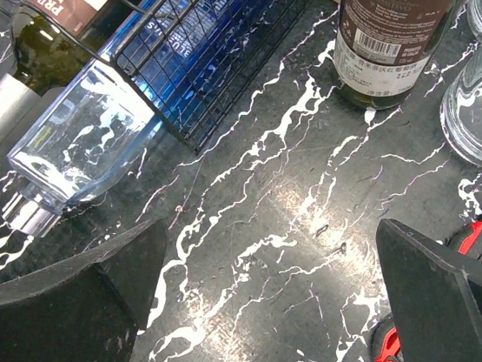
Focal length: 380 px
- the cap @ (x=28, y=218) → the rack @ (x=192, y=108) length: 152mm
